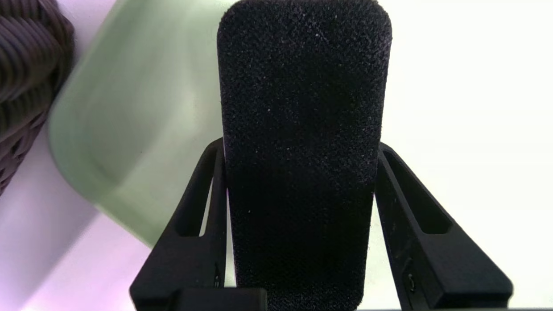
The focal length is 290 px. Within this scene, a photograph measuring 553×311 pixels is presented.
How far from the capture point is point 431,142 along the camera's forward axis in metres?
0.13

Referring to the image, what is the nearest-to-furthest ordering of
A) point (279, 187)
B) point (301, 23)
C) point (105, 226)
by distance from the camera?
point (301, 23) < point (279, 187) < point (105, 226)

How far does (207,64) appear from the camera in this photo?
5.14 inches

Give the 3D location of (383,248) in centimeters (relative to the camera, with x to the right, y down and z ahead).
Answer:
(5.8, 5.0, 15.4)

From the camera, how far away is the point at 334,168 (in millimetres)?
106

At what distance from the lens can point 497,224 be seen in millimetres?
142

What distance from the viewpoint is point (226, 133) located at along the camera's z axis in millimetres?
107

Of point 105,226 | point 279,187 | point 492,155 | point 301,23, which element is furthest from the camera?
point 105,226

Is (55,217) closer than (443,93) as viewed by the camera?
No

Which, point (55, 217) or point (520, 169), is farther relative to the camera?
point (55, 217)

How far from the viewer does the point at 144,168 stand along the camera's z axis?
0.15m

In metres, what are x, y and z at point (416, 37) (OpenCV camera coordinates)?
(0.058, -0.049, 0.118)

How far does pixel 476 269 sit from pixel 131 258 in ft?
0.59

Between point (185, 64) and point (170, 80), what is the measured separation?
0.036 ft

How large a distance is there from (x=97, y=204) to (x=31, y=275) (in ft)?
0.32

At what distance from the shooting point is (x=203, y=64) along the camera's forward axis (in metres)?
0.13

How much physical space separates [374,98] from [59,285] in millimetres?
231

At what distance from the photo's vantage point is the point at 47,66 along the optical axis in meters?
0.11

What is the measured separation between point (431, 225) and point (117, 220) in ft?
0.51

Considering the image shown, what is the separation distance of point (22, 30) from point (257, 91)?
8.4 centimetres

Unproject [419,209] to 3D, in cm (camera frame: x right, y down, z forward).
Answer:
(5.0, 1.9, 10.0)

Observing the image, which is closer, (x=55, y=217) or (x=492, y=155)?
(x=492, y=155)

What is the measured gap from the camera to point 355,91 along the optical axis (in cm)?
9.6
